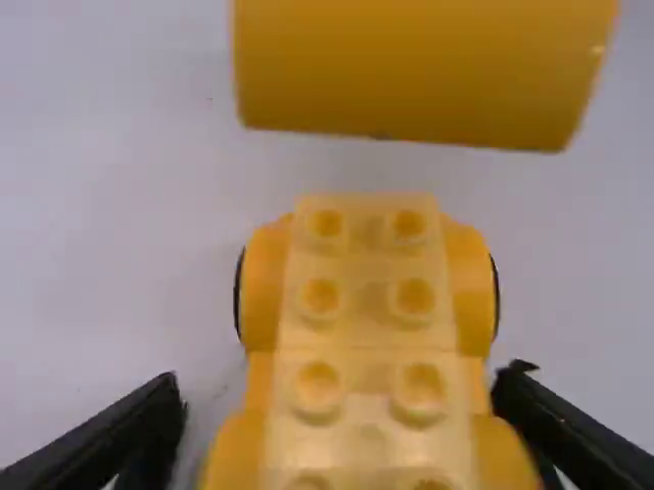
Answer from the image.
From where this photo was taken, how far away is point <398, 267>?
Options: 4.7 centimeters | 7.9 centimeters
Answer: 7.9 centimeters
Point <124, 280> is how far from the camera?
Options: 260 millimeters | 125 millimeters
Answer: 125 millimeters
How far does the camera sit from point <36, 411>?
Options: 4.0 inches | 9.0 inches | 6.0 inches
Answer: 4.0 inches
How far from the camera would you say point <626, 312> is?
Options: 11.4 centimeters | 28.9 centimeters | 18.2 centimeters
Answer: 11.4 centimeters
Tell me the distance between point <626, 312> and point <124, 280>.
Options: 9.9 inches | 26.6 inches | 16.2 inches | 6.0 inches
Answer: 6.0 inches
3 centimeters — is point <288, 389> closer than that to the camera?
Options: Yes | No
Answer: No
